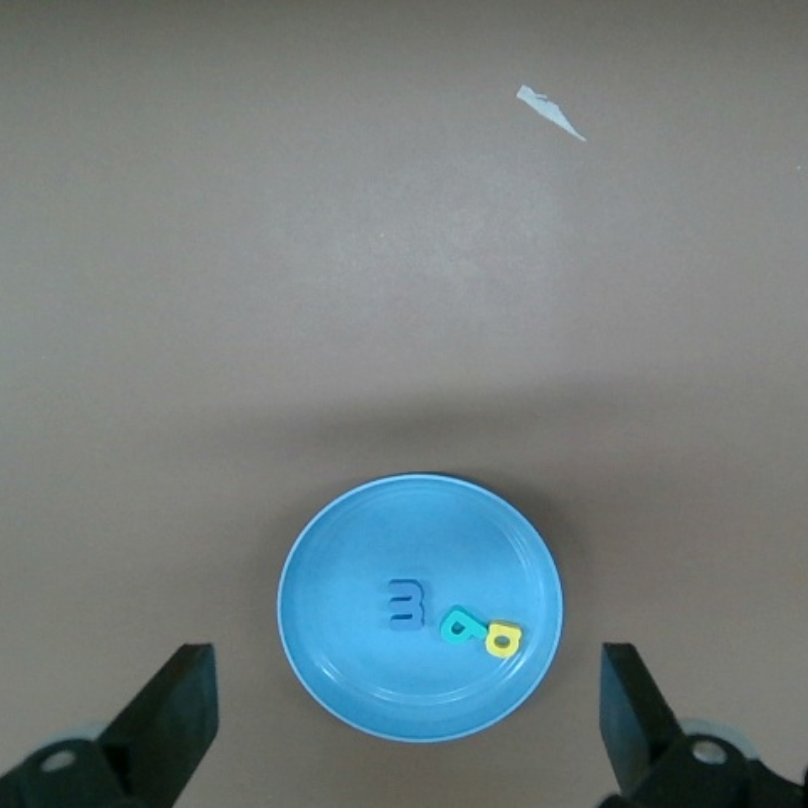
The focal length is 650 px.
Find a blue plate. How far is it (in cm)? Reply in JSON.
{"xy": [421, 590], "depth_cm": 46.4}
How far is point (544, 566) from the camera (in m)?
0.451
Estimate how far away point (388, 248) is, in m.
0.438
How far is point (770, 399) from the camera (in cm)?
45.4
